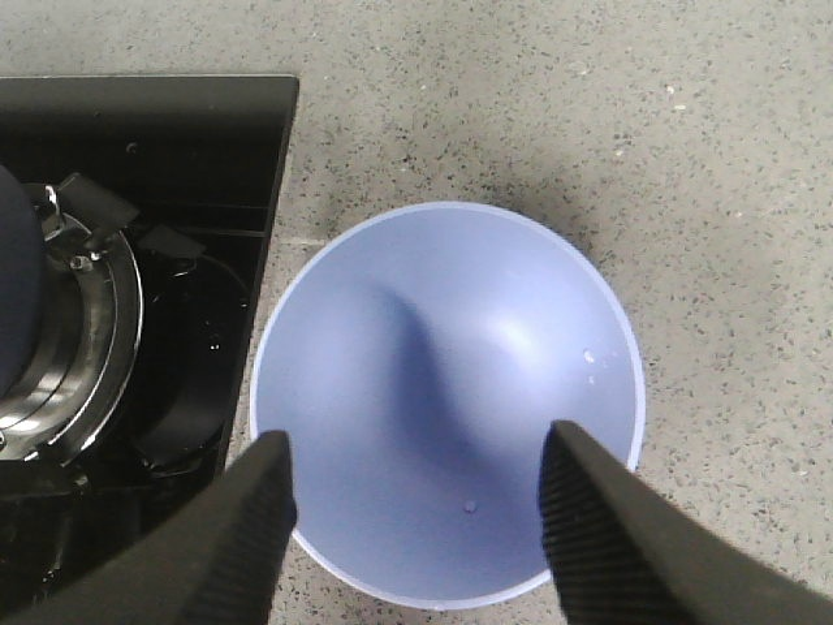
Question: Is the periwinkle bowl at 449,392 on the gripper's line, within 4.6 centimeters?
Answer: No

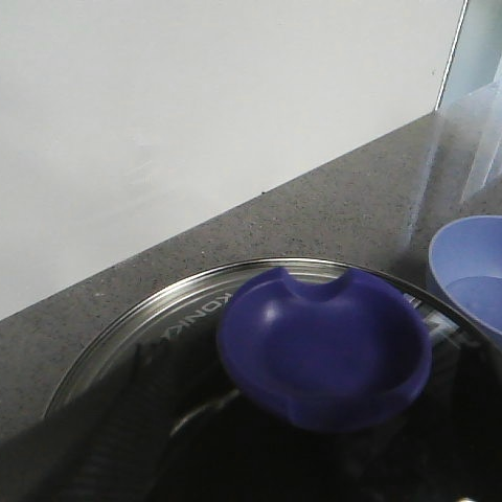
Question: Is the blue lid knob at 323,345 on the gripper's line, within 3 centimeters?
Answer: Yes

